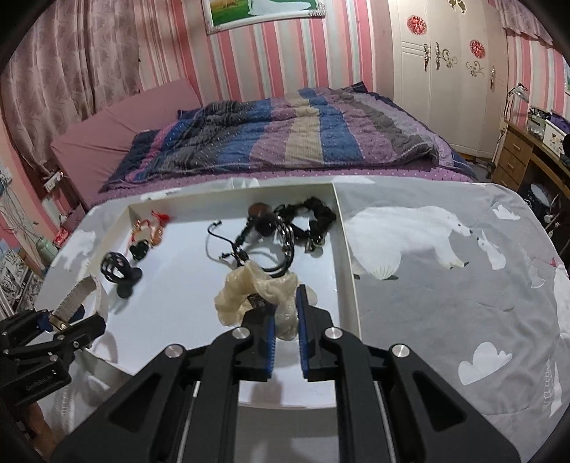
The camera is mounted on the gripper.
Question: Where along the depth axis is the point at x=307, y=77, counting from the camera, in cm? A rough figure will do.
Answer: 206 cm

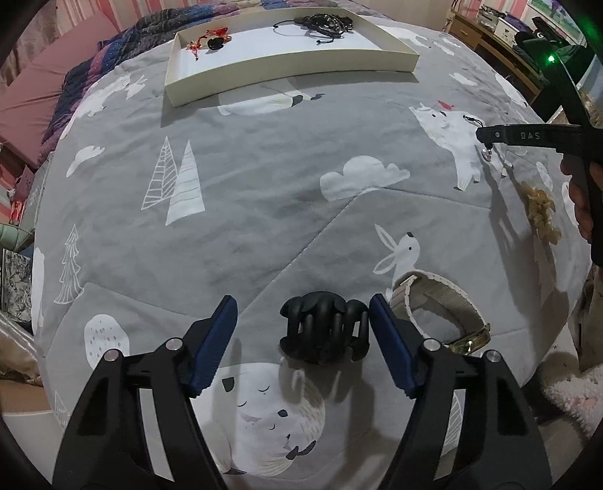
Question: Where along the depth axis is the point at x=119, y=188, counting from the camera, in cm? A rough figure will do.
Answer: 17 cm

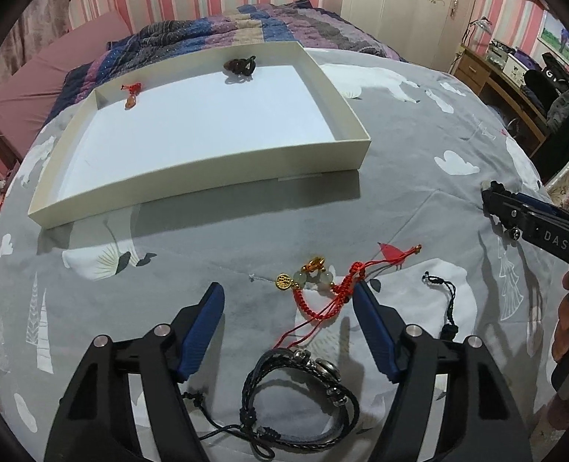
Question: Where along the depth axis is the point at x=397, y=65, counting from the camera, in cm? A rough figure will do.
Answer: 31 cm

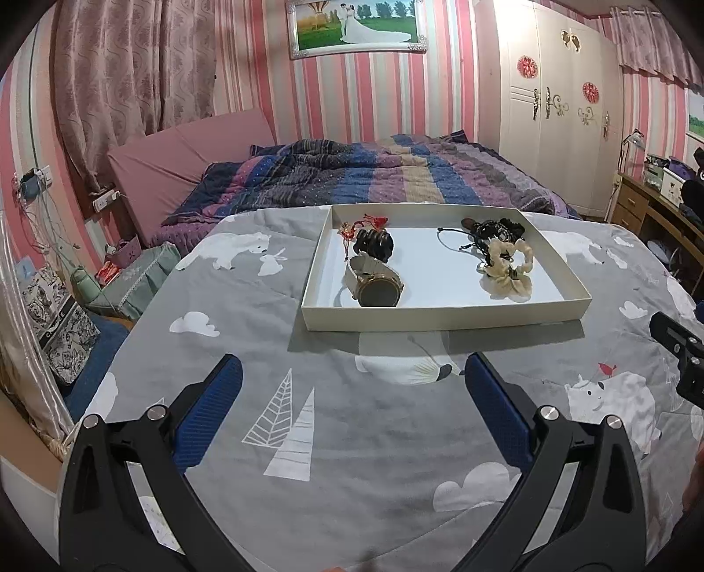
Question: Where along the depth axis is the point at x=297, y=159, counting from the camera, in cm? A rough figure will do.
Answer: 163 cm

